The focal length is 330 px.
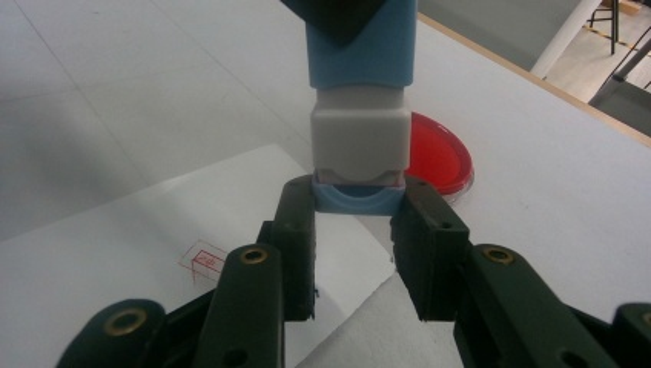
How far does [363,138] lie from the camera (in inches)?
3.23

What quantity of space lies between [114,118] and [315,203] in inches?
6.05

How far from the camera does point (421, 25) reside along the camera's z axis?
0.41m

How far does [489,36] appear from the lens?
1.53 meters

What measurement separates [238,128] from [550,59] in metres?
1.96

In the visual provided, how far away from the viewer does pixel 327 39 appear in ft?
0.24

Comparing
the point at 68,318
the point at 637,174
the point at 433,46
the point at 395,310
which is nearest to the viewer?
the point at 68,318

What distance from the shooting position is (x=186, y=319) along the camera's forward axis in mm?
63

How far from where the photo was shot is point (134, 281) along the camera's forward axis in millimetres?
125

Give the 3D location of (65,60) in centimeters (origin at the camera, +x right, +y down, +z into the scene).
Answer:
(-16.3, -7.7, 20.8)

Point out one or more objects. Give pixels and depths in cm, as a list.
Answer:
- white paper sheet (200,223): 14.9 cm

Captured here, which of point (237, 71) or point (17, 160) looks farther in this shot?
point (237, 71)

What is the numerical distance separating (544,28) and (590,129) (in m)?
1.42

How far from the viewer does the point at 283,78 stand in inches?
9.87

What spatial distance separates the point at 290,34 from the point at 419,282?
0.29 m

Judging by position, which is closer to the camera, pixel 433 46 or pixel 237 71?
pixel 237 71

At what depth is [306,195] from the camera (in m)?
0.09

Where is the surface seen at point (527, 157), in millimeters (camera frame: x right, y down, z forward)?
(154, -20, 253)
